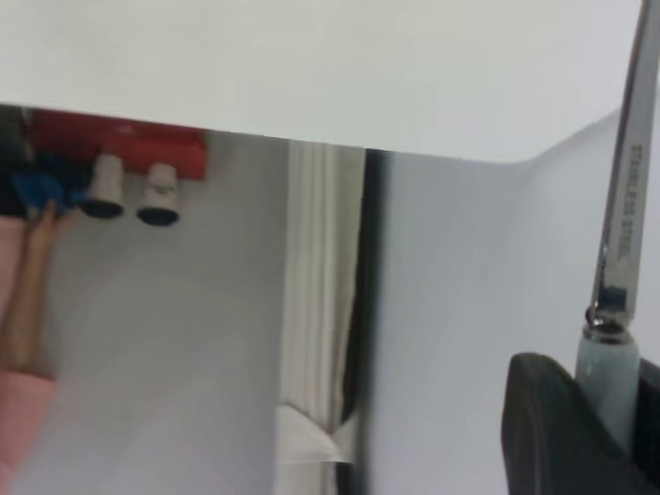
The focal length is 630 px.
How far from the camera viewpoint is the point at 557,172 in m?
0.628

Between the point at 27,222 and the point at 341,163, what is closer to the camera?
the point at 341,163

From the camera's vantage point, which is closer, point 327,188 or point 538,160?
point 538,160

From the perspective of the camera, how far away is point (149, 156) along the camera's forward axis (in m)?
1.518

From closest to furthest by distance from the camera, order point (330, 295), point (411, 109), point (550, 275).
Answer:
1. point (411, 109)
2. point (550, 275)
3. point (330, 295)

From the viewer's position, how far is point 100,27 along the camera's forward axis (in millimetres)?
447

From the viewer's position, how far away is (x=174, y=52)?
476mm

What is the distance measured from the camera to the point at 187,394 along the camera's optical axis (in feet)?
4.910

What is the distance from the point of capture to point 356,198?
1.246m

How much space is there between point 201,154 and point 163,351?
18.89 inches

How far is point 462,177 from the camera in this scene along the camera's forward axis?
865 mm

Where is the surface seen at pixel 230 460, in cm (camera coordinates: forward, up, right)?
(149.1, -48.3, -25.0)

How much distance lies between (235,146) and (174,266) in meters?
0.333

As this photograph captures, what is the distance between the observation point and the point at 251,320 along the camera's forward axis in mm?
1532

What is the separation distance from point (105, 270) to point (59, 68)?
1.046m

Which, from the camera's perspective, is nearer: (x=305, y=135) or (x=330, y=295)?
(x=305, y=135)

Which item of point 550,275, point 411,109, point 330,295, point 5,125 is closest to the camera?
point 411,109

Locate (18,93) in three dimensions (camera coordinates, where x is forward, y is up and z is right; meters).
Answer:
(0.581, 0.148, -0.290)

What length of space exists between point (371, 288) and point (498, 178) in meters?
0.516

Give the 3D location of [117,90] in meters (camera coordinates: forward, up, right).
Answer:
(0.556, 0.144, -0.192)

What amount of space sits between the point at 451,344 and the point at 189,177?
0.927 metres

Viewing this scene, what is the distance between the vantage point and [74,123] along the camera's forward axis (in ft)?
4.816

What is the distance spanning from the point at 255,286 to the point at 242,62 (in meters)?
1.089
